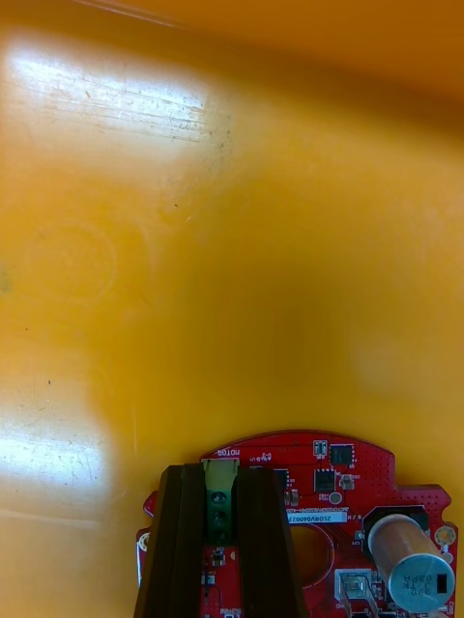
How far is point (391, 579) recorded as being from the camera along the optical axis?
0.100 meters

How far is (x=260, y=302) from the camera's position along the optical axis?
9.7cm

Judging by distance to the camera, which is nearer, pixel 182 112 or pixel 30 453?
pixel 182 112

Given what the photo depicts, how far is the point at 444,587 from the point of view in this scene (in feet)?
0.328

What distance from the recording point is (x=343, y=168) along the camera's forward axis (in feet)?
0.291

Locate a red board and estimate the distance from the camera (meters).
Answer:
(333, 484), 0.109 meters

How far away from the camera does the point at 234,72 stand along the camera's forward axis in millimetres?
83

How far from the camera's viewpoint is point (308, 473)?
0.355 feet

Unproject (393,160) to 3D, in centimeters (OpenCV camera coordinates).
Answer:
(4.0, -3.3, 8.8)

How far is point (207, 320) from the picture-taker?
0.320 feet

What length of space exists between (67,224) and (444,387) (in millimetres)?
108

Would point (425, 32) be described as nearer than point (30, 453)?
Yes

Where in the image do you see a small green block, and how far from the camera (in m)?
[220, 491], 0.097 m

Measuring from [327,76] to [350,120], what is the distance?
11mm

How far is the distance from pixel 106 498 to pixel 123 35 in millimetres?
120

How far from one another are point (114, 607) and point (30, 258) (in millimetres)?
114

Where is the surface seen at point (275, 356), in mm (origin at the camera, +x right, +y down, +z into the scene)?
(14, 15, 101)

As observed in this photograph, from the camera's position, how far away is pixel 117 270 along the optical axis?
0.306 feet
